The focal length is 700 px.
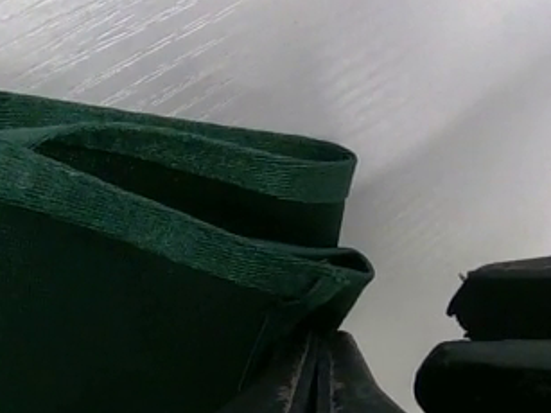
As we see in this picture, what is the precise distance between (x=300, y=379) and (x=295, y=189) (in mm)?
39

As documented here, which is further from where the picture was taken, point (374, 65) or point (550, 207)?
point (550, 207)

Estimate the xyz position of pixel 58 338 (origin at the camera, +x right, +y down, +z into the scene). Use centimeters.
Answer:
(-3.4, 2.1, 11.4)

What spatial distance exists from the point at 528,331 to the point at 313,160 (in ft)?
0.184

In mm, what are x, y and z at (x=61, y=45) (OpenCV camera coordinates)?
(-35, -27, 123)

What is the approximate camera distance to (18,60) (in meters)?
0.121

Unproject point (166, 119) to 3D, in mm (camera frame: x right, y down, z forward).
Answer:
(-19, -15, 131)

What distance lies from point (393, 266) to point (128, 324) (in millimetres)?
71

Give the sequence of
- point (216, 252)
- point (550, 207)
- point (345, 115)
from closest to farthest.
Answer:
1. point (216, 252)
2. point (345, 115)
3. point (550, 207)

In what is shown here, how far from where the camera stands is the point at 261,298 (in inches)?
4.91

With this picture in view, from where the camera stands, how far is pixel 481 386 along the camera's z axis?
92 millimetres

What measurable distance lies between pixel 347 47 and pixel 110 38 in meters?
0.048

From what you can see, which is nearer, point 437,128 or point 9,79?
point 9,79

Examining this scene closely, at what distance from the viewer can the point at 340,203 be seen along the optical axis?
143 mm

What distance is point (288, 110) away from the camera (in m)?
0.145

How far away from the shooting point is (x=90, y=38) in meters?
0.125

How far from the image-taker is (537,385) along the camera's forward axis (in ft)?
0.284

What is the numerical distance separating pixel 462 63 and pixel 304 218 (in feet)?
0.190

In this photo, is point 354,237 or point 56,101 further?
point 354,237

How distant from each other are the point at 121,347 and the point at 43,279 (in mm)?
17

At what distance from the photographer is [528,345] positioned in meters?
0.091

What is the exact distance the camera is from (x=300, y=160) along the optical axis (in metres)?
0.133

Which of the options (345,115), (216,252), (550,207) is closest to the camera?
(216,252)
